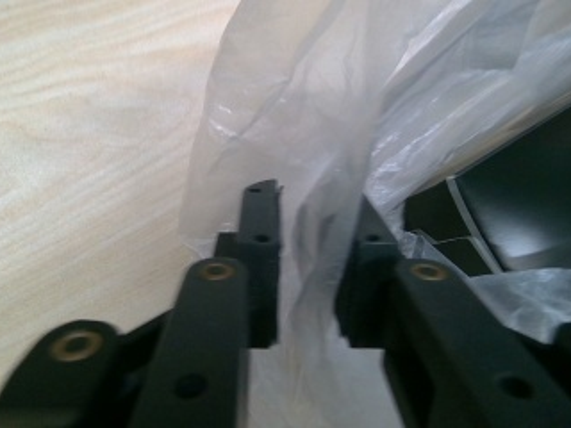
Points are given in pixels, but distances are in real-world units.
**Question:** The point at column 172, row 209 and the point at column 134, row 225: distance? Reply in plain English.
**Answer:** From the point at column 172, row 209 to the point at column 134, row 225 it is 0.6 in.

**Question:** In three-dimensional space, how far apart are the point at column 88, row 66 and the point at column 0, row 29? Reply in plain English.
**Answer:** distance from the point at column 88, row 66 to the point at column 0, row 29 is roughly 1.3 in

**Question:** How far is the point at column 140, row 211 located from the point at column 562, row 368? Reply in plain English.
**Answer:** The actual distance between the point at column 140, row 211 and the point at column 562, row 368 is close to 4.9 in.

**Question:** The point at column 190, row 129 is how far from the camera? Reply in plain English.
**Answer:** Measured from the camera, the point at column 190, row 129 is 5.8 in away.

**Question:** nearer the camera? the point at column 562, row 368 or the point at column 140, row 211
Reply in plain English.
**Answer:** Of the point at column 562, row 368 and the point at column 140, row 211, the one in front from the camera's view is the point at column 562, row 368.

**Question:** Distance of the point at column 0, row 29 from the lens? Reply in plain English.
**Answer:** The camera sees the point at column 0, row 29 at a depth of 5.4 in.

